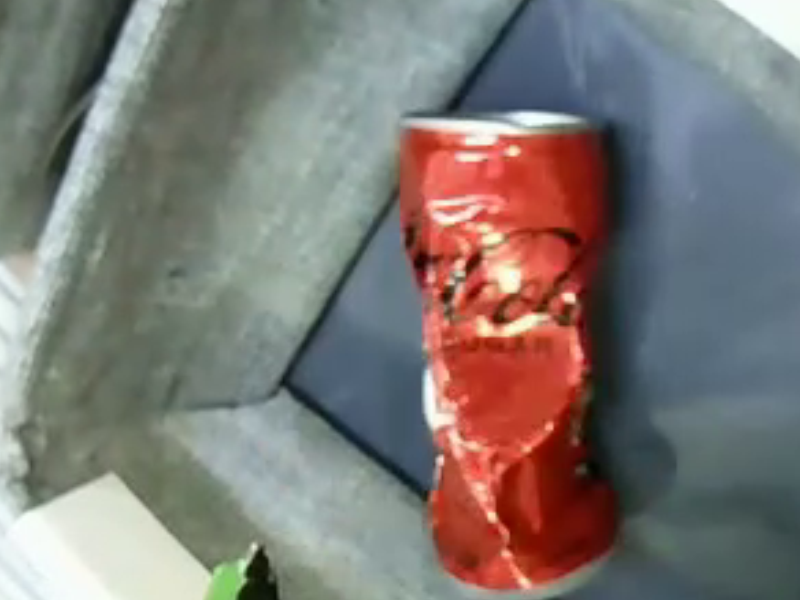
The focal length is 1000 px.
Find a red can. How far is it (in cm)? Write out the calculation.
Position in the image: (510, 365)
Edges: (427, 357), (594, 350)
Apparent span = sqrt((594 - 427)^2 + (357 - 350)^2) = 167 px
Actual span ≈ 4.2 cm
Distance = focal length * actual span / apparent span = 1000 * 4.2 / 167 = 25.1 cm
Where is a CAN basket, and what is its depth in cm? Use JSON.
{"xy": [165, 179], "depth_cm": 24.8}
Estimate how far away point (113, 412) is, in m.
0.292
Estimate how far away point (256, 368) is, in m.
0.314
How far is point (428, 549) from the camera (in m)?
0.317
